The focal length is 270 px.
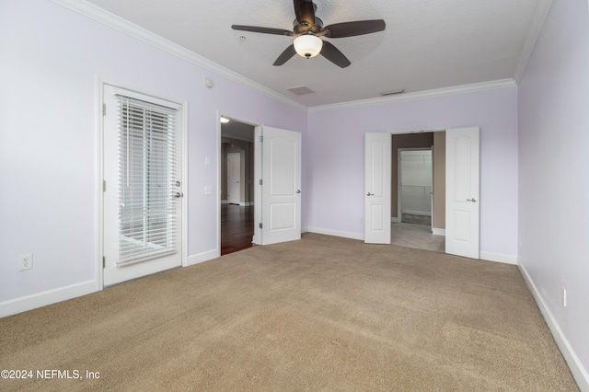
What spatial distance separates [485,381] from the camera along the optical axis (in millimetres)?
1587

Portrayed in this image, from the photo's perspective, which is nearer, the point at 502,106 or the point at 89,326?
the point at 89,326

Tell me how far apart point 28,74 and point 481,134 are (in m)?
5.66

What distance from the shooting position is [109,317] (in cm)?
227

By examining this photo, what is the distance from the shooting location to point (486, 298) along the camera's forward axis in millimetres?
2777

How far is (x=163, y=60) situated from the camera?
3320 mm

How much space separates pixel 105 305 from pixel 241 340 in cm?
144

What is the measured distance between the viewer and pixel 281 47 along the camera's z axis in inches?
132

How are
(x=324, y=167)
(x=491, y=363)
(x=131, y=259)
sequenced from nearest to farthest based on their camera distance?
(x=491, y=363) < (x=131, y=259) < (x=324, y=167)

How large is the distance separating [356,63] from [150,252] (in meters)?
3.65

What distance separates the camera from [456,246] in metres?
4.44

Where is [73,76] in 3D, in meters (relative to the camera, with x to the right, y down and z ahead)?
(-2.11, -1.14, 2.58)

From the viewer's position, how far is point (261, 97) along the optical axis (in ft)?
16.0

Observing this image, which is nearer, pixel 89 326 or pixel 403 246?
pixel 89 326

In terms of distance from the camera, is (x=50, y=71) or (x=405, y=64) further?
(x=405, y=64)

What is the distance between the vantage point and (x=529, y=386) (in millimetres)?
1547

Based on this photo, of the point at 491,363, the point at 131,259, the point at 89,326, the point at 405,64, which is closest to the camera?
the point at 491,363

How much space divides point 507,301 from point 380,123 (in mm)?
3649

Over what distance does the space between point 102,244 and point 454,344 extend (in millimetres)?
3304

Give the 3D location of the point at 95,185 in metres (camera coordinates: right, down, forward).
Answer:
(-2.02, -0.11, 2.74)

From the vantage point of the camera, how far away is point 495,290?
3002 millimetres

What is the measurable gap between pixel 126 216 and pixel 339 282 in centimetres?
250

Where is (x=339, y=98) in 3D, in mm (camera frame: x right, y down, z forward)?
(894, -1945, 5422)
